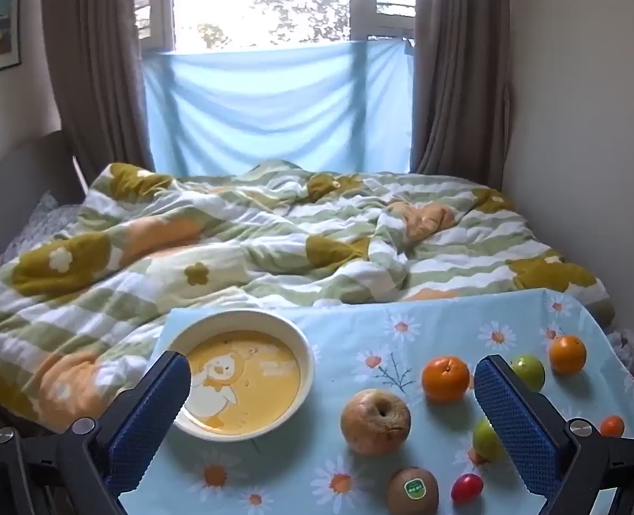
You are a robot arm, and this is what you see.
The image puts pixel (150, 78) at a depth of 1.325 metres.
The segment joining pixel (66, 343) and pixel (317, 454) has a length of 0.702 metres.
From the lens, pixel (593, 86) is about 0.681 metres away.
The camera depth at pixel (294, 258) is 0.885 metres.
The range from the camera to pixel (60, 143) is 1.215 metres.
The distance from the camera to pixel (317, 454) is 0.316 metres.
